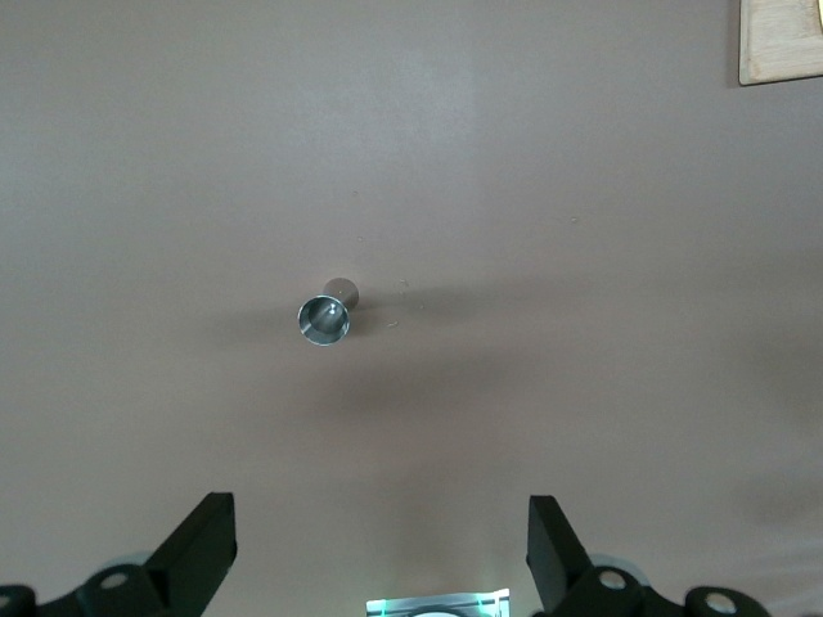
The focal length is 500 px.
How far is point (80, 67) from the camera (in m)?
0.506
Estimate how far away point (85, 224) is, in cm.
54.6
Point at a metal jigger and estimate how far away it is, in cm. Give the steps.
Pixel: (324, 315)
Edge pixels: (317, 297), (348, 328)
Size in pixels = sqrt((348 - 317)^2 + (328 - 297)^2) = 44 px
Actual size: about 4.2 cm
Distance from the camera = focal length * actual size / size in pixels = 500 * 4.2 / 44 = 47.7 cm
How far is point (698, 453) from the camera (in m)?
0.635
